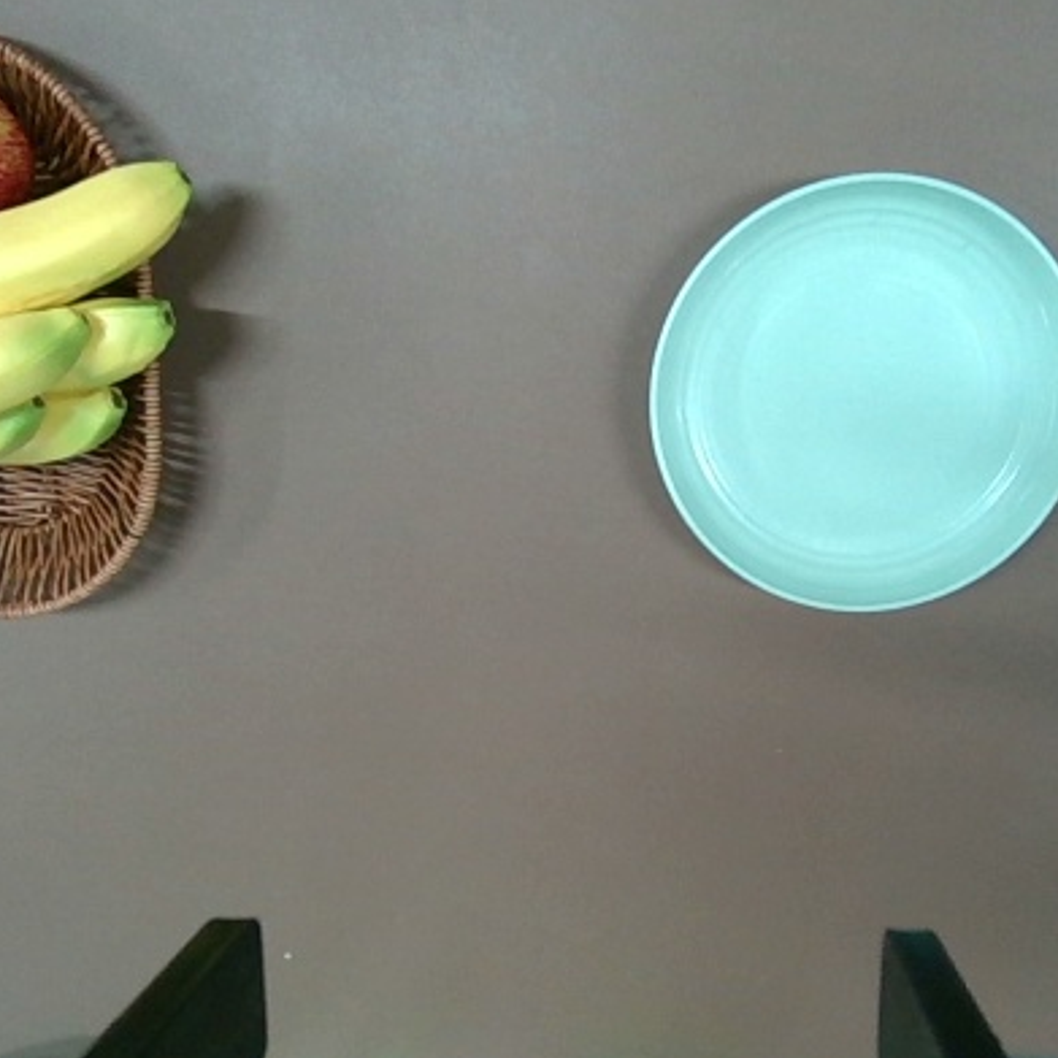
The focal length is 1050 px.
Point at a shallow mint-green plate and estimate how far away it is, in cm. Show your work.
Position in the image: (875, 388)
Endpoints: (871, 174), (871, 610)
Size in the image = 610 - 174 = 436 px
Real size: about 19.9 cm
Depth = focal length * real size / size in the image = 1050 * 19.9 / 436 = 47.9 cm
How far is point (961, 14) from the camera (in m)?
0.449
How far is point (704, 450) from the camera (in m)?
0.505
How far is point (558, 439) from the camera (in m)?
0.518
